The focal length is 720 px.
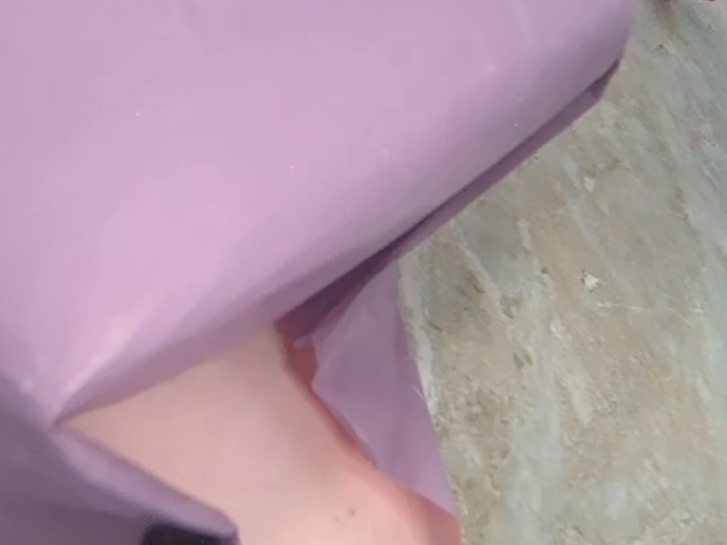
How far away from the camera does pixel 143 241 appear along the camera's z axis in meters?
0.062

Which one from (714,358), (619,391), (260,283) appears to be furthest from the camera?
(714,358)

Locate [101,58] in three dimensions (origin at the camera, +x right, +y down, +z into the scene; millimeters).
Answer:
(-25, -19, 65)

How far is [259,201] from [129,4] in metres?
0.023

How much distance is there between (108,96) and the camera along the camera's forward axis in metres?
0.064

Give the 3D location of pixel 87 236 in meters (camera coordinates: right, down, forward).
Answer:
(-0.024, -0.003, 0.059)

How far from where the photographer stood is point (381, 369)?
183 millimetres

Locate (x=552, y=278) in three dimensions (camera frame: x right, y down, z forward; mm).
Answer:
(57, 0, 256)

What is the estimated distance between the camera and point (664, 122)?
1.189 feet

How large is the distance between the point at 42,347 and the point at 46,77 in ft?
0.076

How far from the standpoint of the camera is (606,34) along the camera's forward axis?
13.8 cm

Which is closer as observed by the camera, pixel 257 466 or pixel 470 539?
pixel 257 466

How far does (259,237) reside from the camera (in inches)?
2.79

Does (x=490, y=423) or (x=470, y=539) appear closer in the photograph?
(x=470, y=539)

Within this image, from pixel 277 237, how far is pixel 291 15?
0.027 meters

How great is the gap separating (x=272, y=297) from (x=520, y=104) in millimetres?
56

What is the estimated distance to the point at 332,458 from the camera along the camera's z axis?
0.168 m

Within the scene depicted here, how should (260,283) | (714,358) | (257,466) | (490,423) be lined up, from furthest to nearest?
(714,358), (490,423), (257,466), (260,283)

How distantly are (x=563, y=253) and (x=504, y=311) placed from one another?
4.4 cm

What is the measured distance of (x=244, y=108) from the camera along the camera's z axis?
0.241 feet

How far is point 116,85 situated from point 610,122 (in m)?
0.294

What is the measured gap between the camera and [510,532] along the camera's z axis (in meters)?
0.200
